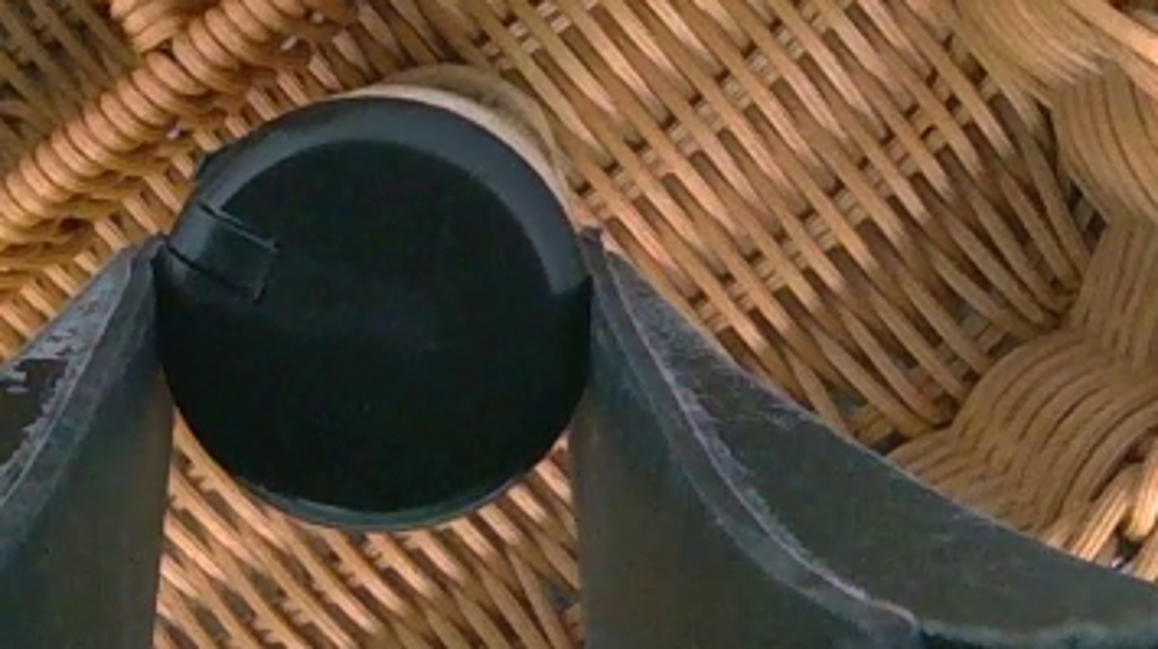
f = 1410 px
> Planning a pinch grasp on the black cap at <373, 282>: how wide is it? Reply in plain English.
Best guess: 3.9 centimeters.
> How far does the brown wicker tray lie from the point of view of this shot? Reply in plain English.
It's about 22.1 centimeters away.
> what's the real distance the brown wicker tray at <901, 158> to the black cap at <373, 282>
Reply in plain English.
Estimated: 12.6 centimeters.
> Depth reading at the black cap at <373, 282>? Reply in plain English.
I'd say 12.5 centimeters.
